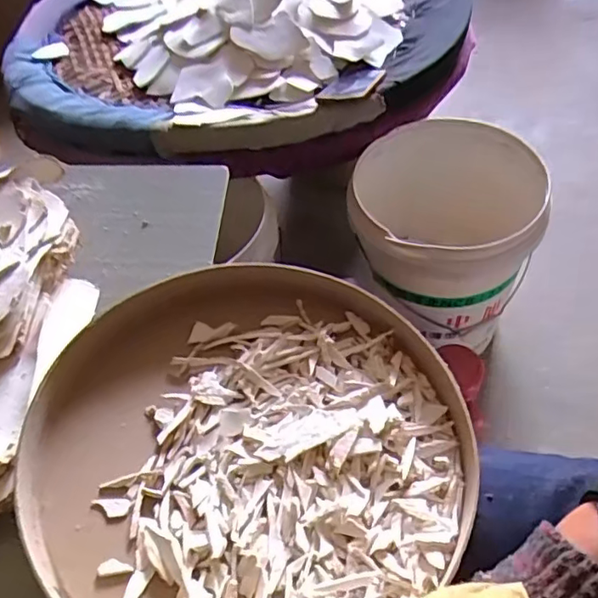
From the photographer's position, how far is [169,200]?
0.59 metres

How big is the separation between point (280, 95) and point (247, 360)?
59.4 cm

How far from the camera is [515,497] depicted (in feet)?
1.30

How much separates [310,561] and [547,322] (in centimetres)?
84.2

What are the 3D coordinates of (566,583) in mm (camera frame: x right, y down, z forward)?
(126, 135, 267)

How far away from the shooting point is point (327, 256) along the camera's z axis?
1178mm

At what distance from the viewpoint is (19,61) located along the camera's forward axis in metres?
1.07

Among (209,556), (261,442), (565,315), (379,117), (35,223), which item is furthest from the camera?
(565,315)

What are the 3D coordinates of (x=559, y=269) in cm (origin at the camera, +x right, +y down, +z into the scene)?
(50.5, -5.6, 111.6)

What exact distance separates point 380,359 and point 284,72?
635 mm

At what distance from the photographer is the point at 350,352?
1.538 ft

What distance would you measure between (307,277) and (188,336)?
0.11m

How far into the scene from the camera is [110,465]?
1.345 feet

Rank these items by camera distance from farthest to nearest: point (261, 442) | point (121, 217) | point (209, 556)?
point (121, 217) → point (261, 442) → point (209, 556)

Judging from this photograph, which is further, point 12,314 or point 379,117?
point 379,117

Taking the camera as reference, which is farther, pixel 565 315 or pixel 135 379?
pixel 565 315

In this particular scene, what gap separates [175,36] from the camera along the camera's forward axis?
1015 millimetres

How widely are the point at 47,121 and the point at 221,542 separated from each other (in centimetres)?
81.0

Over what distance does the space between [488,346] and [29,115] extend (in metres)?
0.87

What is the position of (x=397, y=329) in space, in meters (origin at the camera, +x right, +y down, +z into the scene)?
(0.081, 0.025, 0.474)

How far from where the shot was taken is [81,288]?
20.69 inches

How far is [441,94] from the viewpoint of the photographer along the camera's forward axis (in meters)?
0.94

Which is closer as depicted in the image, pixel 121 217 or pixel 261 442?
pixel 261 442
